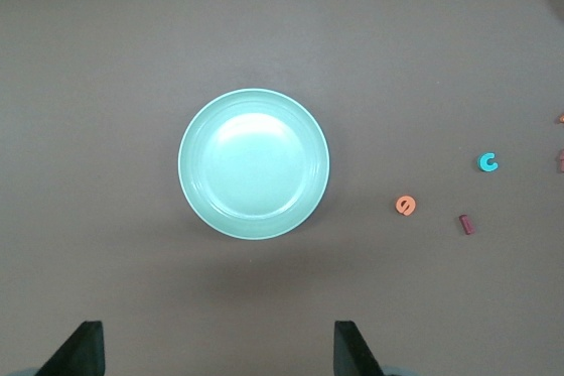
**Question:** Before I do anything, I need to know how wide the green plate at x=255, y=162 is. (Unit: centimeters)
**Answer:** 19.8 cm.

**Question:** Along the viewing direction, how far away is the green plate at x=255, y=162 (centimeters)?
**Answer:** 52.9 cm.

